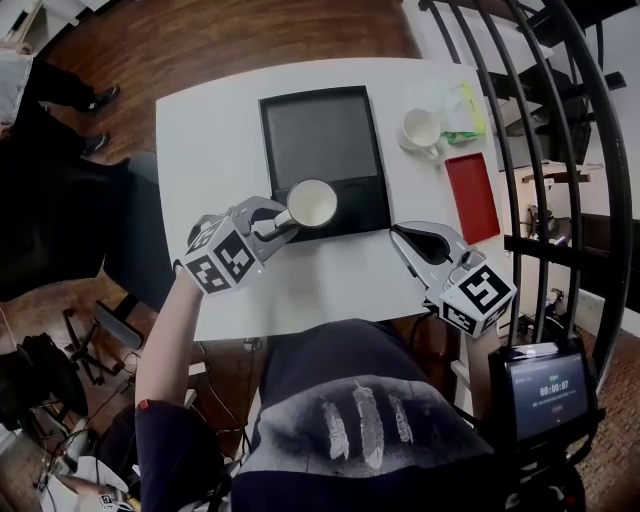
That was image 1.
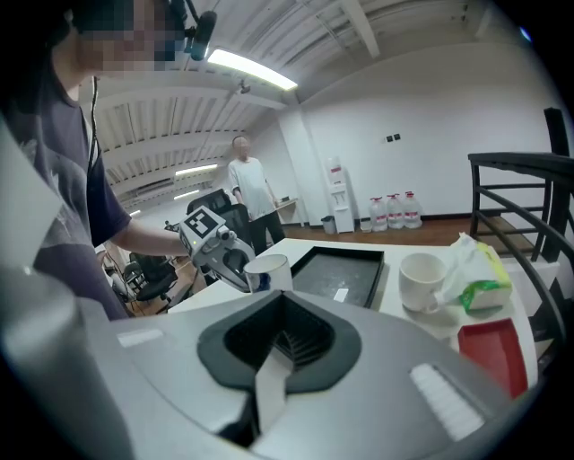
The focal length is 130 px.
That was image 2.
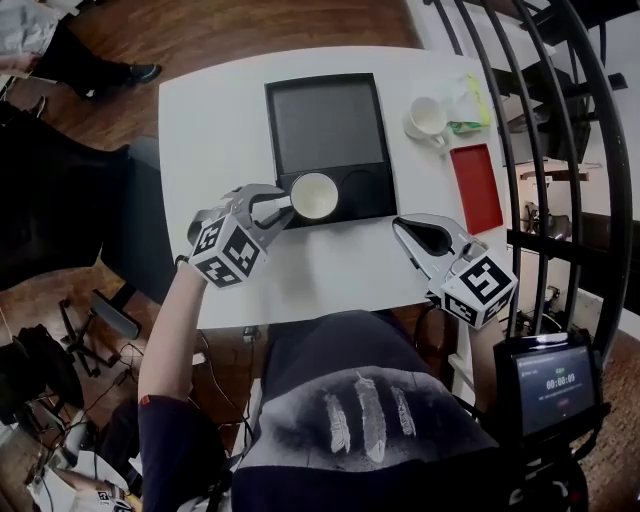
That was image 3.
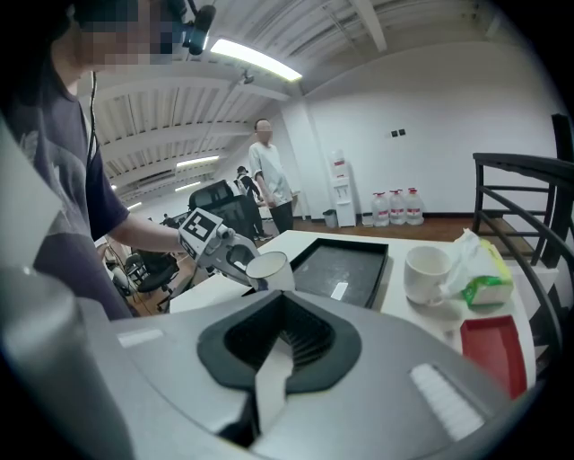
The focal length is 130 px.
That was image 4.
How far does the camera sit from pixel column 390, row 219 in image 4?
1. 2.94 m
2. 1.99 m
2. 1.99 m
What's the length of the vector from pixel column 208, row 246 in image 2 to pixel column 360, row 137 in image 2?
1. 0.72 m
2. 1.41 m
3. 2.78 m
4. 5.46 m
3. 2.78 m
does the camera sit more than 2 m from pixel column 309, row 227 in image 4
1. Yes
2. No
1. Yes
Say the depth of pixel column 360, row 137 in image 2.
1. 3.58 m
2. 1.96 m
2. 1.96 m
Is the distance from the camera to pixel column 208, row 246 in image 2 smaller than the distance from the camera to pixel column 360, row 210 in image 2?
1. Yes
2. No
1. Yes
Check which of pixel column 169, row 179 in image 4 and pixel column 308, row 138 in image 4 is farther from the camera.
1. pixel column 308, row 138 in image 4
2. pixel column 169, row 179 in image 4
2. pixel column 169, row 179 in image 4
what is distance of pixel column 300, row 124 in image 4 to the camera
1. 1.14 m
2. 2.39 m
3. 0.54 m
2. 2.39 m
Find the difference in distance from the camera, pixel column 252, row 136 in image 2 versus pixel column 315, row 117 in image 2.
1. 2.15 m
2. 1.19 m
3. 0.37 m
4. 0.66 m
2. 1.19 m
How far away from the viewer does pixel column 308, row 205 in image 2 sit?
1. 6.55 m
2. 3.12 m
2. 3.12 m
